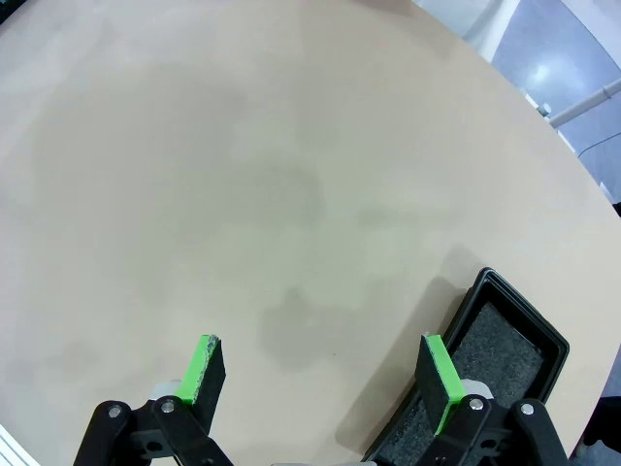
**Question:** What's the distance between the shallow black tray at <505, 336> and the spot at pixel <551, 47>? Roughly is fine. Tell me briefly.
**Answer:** Looks like 182 cm.

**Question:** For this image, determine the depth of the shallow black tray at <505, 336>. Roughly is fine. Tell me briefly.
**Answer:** Approximately 27 cm.

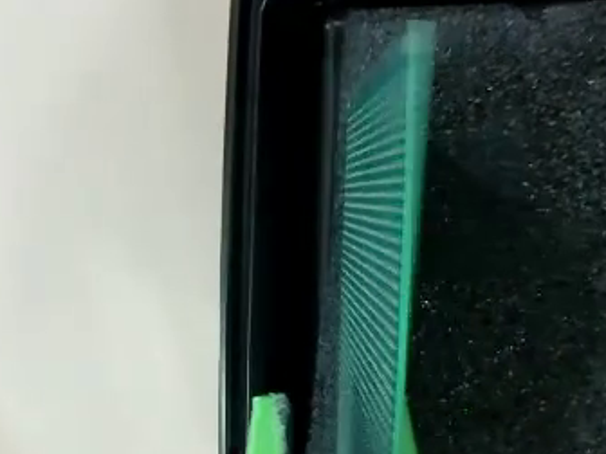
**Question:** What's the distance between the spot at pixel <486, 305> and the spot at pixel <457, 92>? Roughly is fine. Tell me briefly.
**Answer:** Looks like 5 cm.

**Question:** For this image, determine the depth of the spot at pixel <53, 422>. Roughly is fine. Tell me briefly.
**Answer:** Approximately 35 cm.

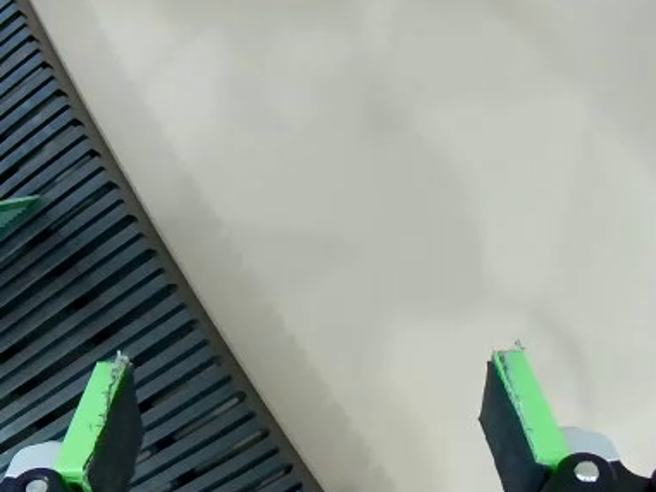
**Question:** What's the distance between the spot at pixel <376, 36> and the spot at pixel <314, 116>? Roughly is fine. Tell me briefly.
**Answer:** Looks like 4 cm.

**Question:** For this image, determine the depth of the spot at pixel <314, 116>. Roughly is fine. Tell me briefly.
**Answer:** Approximately 25 cm.

